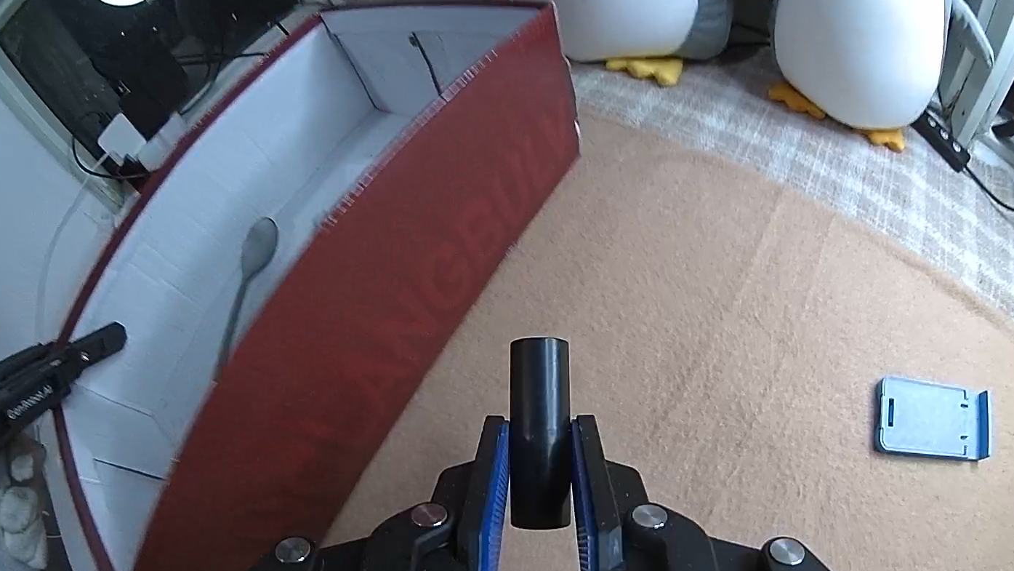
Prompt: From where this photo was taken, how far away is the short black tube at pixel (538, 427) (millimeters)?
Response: Maybe 110 millimeters.

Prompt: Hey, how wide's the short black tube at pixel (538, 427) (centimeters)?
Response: That'd be about 1.5 centimeters.

